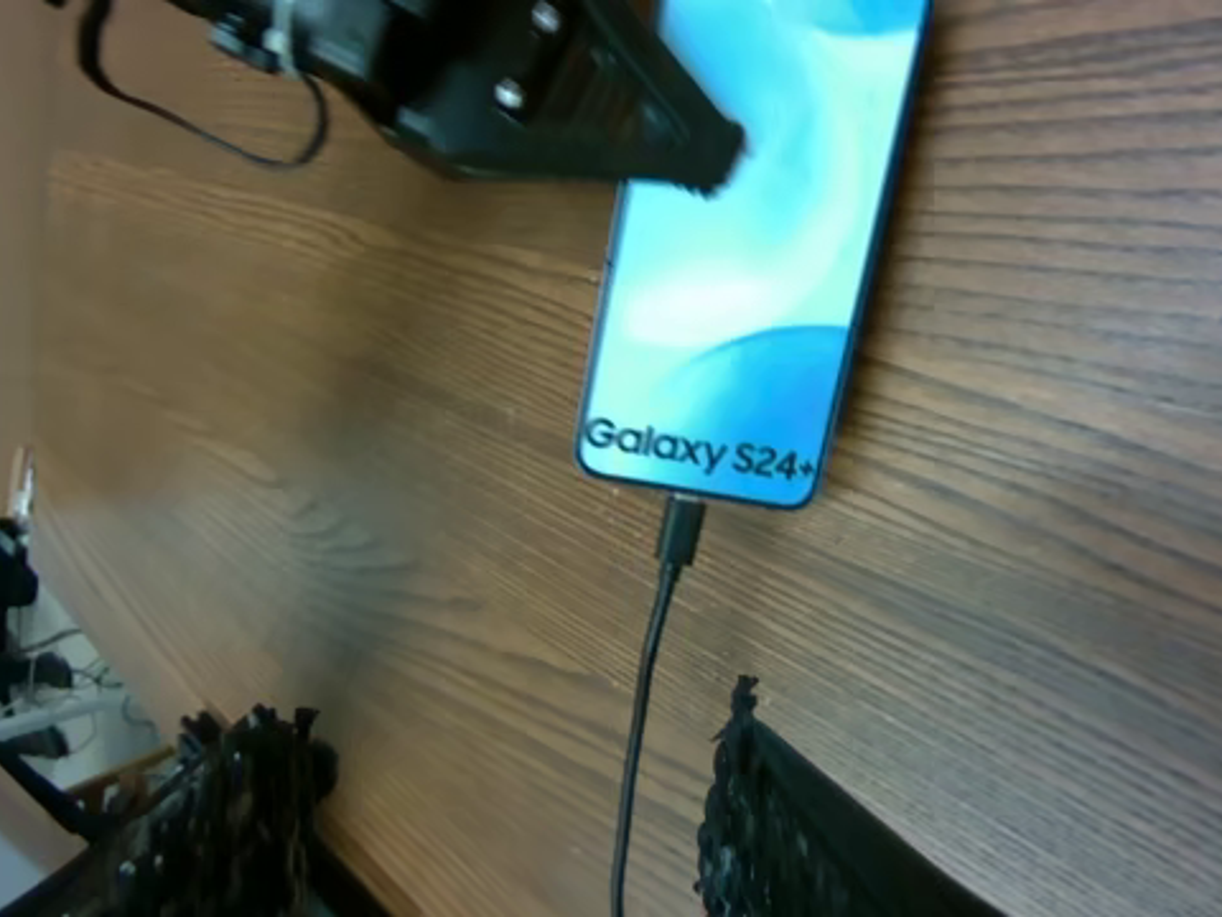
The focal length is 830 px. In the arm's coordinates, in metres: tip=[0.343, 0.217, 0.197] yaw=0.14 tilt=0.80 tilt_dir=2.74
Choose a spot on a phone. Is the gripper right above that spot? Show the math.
Phone: pixel (739, 266)
Where the gripper would land: (974, 544)
Offset right in the image: about -0.050 m
Offset up in the image: about 0.082 m
Image right, in the arm's axes = (cos(yaw), sin(yaw)) = (cos(0.14), sin(0.14)) = (0.990, 0.140)
Image up, in the arm's axes = (-sin(yaw), cos(yaw)) = (-0.140, 0.990)
Move = offset right * image right + offset up * image up = -0.050 * (0.990, 0.140) + 0.082 * (-0.140, 0.990) = (-0.061, 0.074) m
New position = tip + move = (0.343, 0.217) + (-0.061, 0.074) = (0.282, 0.291) m
Length of the move = sqrt((-0.061)^2 + 0.074^2) = 0.096 m
Lined up (within 0.02 m)? 0.096 >= 0.02, so no
